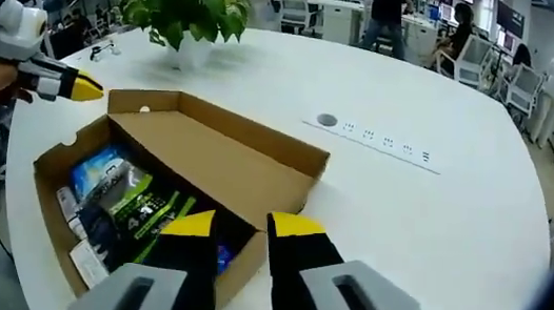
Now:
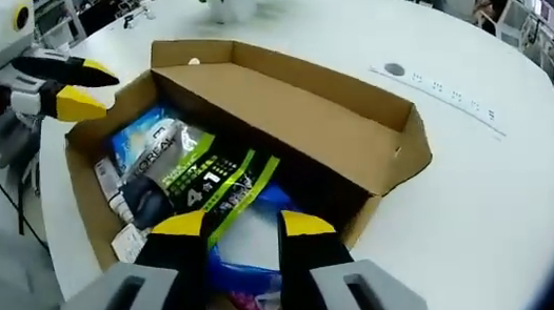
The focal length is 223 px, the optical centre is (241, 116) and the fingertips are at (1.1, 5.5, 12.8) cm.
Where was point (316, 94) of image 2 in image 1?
[242, 143]
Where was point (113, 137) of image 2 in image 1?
[73, 169]
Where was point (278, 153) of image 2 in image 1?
[194, 195]
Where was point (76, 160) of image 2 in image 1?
[42, 185]
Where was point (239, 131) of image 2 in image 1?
[168, 176]
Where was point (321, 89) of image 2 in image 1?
[246, 139]
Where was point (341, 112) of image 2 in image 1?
[261, 160]
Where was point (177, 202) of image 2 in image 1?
[120, 226]
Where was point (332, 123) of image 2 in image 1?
[246, 171]
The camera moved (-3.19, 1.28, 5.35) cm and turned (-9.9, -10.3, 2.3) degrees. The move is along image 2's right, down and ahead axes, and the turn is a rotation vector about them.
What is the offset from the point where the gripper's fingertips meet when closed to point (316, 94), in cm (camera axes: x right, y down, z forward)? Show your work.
Match in image 1: (242, 143)
Lens distortion: too large to triangulate
Depth by eye ~ 28.2 cm
Right of the camera ~ 9.9 cm
Down from the camera ~ -2.9 cm
Offset = (right, down, depth) - fingertips = (9.9, -2.9, 28.2) - (1.1, 5.5, 12.8) = (8.8, -8.4, 15.4) cm
Between the fingers? no
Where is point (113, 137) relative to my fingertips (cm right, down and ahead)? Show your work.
Match in image 1: (73, 169)
Lens distortion: too large to triangulate
Depth by eye ~ 26.7 cm
Right of the camera ~ -17.6 cm
Down from the camera ~ 2.9 cm
Offset = (right, down, depth) - fingertips = (-17.6, 2.9, 26.7) - (1.1, 5.5, 12.8) = (-18.7, -2.6, 13.9) cm
Between the fingers? no
